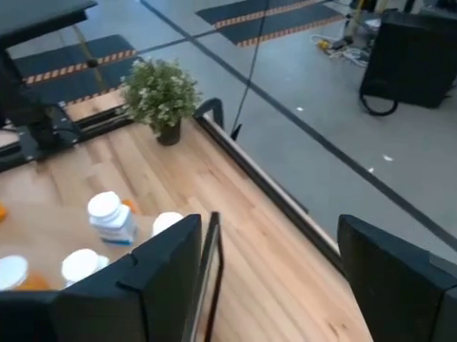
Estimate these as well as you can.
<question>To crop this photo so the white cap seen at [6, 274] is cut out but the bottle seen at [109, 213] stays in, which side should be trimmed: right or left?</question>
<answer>Left.</answer>
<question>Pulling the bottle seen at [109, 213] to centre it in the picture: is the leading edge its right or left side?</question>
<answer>Right.</answer>
